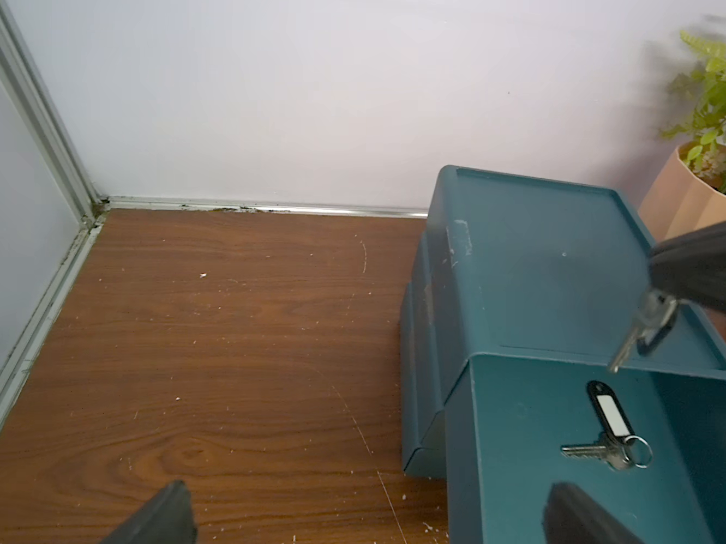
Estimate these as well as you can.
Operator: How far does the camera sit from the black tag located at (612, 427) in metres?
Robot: 0.267 meters from the camera.
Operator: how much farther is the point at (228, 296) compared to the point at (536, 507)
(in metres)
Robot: 0.264 meters more distance.
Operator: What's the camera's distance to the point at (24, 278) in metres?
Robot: 0.456 meters, roughly.
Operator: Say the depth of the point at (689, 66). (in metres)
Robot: That's 0.542 meters.
